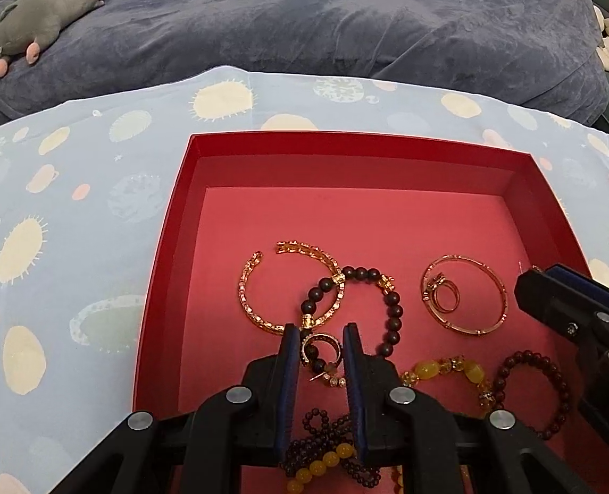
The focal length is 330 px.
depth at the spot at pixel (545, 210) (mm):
183
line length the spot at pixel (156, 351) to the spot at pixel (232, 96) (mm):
254
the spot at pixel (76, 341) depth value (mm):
160
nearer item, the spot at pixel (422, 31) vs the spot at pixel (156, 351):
spot at pixel (156, 351)
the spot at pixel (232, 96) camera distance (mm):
294
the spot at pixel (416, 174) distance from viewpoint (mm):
219
